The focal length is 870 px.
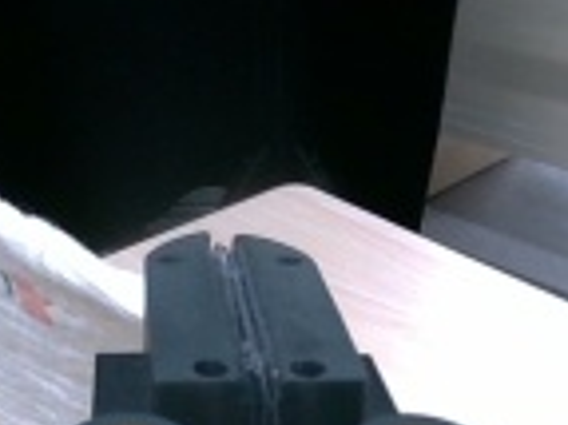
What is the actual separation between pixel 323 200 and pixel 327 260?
0.377ft

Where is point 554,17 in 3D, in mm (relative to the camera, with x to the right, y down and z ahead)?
(499, -366, 1752)

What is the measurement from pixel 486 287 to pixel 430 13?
0.820m

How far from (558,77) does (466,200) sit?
0.514 meters

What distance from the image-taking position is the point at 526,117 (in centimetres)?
187.1

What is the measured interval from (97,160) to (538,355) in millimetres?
783

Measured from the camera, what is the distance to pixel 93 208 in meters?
1.252

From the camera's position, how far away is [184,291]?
0.311ft

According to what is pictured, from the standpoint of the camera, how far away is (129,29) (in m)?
1.203

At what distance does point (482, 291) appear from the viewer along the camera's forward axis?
680mm

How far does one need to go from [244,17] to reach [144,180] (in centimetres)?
28.8

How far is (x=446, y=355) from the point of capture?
609 mm

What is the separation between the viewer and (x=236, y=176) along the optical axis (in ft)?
4.612

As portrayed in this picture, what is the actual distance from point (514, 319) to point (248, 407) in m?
0.589

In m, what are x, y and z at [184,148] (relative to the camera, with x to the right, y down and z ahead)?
(-0.156, -0.097, 1.327)

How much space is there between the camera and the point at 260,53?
4.467 ft

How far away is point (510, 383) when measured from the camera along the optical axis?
0.580 meters

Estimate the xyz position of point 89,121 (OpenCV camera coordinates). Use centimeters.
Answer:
(-27.7, -13.0, 120.5)
